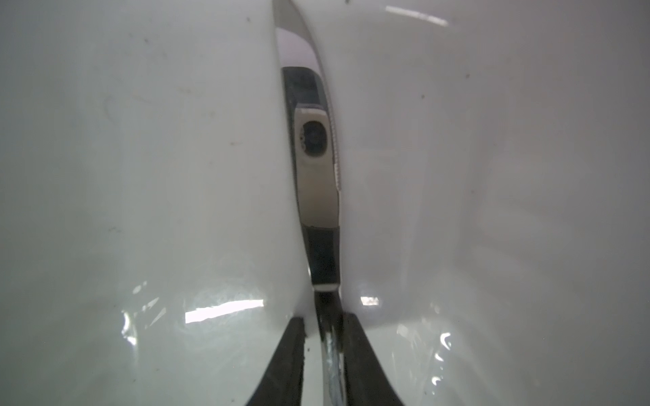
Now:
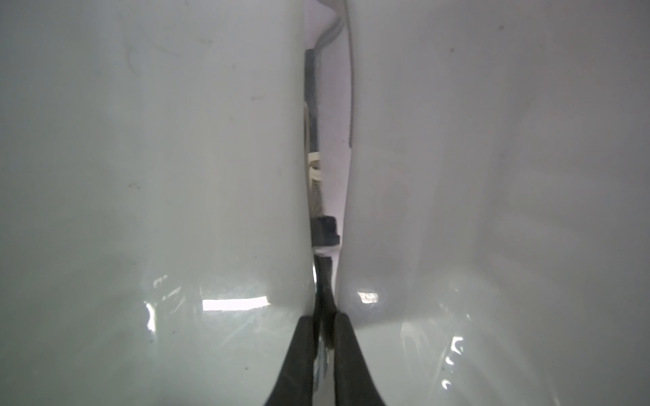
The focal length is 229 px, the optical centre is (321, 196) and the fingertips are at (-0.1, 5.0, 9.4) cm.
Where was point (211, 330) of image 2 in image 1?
[194, 341]
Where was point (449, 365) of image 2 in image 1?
[438, 362]
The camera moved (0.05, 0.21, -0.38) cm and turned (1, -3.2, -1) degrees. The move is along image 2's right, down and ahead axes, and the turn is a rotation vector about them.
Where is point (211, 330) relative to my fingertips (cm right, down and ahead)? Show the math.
Same point in image 1: (194, 341)
Lens distortion: small
Corrected for the turn = (194, 341) rotated by (-1, 3.2, 1) degrees = (206, 340)
Disparity in y = 340 - 330 = 10 px
Pixels from centre = 340 - 196 = 144 px
Depth = (focal length * move down - pixels from centre * move ahead) / disparity = (229 * 0.21 - 144 * (-0.38)) / 10 = (48.09 - (-54.72)) / 10 = 102.81 / 10 = 10.3 cm
Right of the camera ~ -5.0 cm
Down from the camera ~ 5.6 cm
From the fingertips = (right, down, depth) - fingertips = (-5.0, 5.6, 10.3) - (-0.1, 5.0, 9.4) = (-4.9, 0.6, 0.9) cm
Between the fingers? maybe
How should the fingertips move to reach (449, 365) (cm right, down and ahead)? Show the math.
Same point in image 1: (438, 362)
Lens distortion: small
Corrected for the turn = (438, 362) rotated by (-1, 3.2, 1) degrees = (453, 376)
Disparity in y = 376 - 365 = 11 px
Pixels from centre = 376 - 196 = 180 px
Depth = (focal length * move down - pixels from centre * move ahead) / disparity = (229 * 0.21 - 180 * (-0.38)) / 11 = (48.09 - (-68.4)) / 11 = 116.49 / 11 = 10.6 cm
Right of the camera ~ 6.0 cm
Down from the camera ~ 7.4 cm
From the fingertips = (right, down, depth) - fingertips = (6.0, 7.4, 10.6) - (-0.1, 5.0, 9.4) = (6.1, 2.4, 1.2) cm
Between the fingers? no
